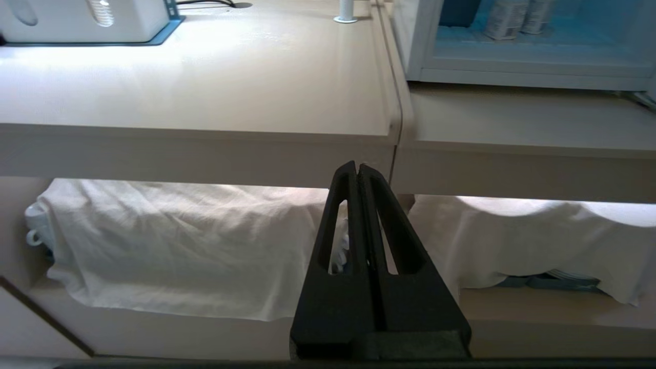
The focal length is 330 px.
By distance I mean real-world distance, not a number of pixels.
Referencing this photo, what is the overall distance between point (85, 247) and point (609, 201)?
1041 mm

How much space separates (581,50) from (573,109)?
0.344ft

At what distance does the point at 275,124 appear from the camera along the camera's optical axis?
1.465ft

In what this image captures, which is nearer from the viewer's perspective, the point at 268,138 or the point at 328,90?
the point at 268,138

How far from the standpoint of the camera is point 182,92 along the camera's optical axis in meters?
0.511

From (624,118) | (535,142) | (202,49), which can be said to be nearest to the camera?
(535,142)

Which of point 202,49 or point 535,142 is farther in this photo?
point 202,49

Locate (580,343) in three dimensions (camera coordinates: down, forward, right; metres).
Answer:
(0.374, 0.814, 0.613)

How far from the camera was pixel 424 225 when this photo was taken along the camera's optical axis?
803 mm

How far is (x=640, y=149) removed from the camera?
42.1cm

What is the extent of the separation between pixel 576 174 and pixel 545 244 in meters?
0.333

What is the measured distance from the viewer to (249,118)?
459 mm

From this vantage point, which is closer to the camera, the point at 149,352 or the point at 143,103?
the point at 143,103

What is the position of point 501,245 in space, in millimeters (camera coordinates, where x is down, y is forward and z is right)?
(121, 726, 376)

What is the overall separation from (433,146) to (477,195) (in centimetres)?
12.2

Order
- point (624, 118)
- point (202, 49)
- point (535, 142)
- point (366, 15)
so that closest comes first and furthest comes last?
point (535, 142) < point (624, 118) < point (202, 49) < point (366, 15)

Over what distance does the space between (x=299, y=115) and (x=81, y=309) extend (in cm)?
80.9

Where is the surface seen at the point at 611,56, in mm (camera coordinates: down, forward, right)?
(-200, 500, 422)

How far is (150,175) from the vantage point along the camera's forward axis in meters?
0.498

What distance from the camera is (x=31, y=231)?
2.495ft

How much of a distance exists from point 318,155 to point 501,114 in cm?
26.7

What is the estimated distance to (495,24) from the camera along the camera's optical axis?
1.737ft

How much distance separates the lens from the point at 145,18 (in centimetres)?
64.6
